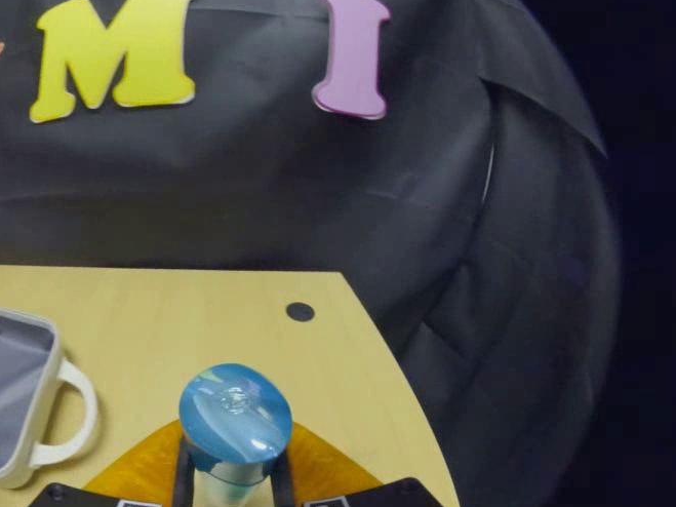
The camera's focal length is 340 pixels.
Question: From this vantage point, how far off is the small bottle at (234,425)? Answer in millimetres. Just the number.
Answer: 80

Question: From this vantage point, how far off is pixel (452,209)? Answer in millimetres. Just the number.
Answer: 864

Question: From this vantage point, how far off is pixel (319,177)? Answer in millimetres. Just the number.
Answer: 692

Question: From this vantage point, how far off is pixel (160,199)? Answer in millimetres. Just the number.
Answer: 595

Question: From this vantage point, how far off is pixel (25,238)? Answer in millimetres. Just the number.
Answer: 494

